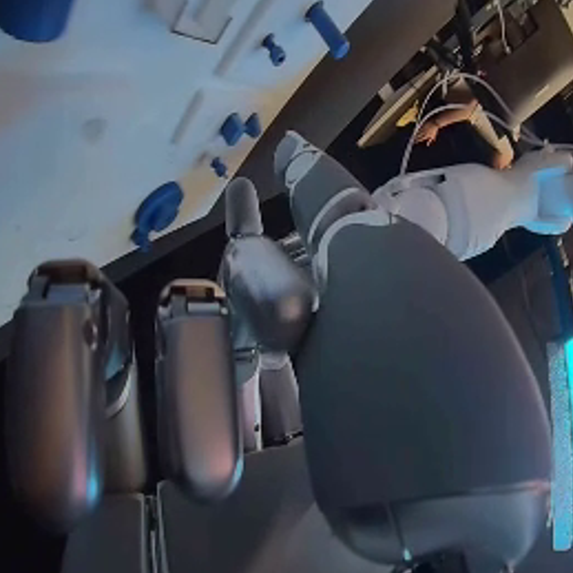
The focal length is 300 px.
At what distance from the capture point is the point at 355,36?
0.33m

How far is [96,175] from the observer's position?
0.650 feet

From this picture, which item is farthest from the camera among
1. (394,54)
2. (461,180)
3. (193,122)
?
(394,54)

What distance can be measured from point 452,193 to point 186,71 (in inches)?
12.59

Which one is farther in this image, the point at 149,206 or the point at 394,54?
the point at 394,54

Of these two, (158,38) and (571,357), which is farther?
(571,357)

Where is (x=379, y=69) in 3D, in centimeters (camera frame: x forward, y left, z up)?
(51.9, -18.4, 35.2)

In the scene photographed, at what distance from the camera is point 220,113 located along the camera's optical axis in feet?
0.86

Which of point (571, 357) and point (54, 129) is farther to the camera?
point (571, 357)

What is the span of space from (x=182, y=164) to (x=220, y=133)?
0.05 meters

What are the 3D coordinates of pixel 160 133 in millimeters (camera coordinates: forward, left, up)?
(223, 106, 100)

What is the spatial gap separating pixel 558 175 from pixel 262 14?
1.623ft

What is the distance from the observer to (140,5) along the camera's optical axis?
0.12 m

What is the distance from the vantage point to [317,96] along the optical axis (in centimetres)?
42.3

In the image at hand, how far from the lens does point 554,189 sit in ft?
1.17

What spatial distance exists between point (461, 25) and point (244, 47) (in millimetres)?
733

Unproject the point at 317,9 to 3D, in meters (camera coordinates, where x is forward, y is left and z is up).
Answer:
(0.205, -0.023, 0.185)

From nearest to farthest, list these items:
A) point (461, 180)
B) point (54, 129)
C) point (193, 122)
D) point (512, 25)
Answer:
1. point (54, 129)
2. point (193, 122)
3. point (461, 180)
4. point (512, 25)

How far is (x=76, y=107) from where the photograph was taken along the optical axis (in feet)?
0.45

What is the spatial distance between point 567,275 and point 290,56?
2.402ft

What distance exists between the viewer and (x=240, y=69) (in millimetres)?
222

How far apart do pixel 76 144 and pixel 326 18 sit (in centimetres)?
20.6

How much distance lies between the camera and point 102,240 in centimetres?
27.8
